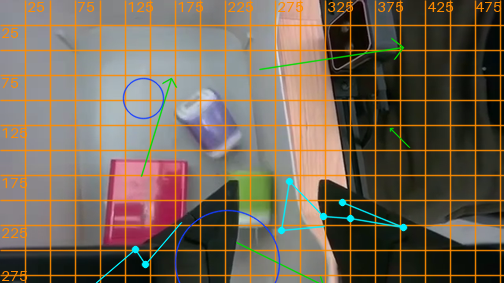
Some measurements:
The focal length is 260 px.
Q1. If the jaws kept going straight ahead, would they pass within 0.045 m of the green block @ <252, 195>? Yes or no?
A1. yes

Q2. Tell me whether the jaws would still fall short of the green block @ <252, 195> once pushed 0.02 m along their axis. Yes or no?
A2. yes

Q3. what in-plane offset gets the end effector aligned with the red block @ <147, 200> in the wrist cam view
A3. 0.075 m left; 0.029 m down

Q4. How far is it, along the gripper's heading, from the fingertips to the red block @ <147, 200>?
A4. 0.036 m

